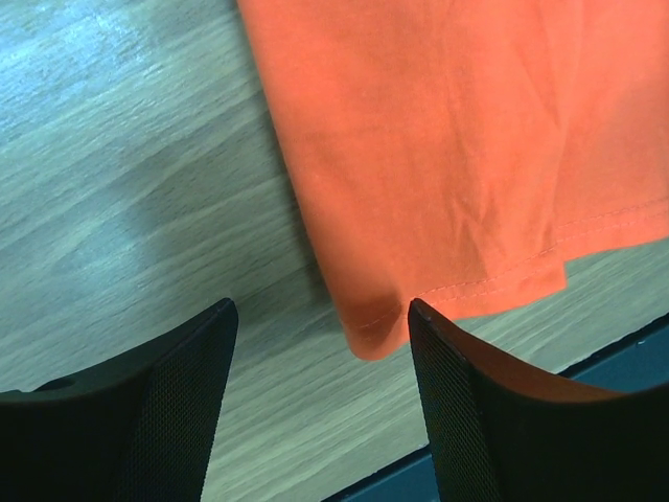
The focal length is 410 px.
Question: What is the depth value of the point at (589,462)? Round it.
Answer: About 2 inches.

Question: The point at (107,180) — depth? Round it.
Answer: About 5 inches.

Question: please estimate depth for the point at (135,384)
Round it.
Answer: About 3 inches.

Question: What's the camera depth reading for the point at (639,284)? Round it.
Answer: About 8 inches.

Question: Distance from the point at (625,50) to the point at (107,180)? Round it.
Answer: About 7 inches.

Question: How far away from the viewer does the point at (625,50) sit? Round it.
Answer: About 6 inches.

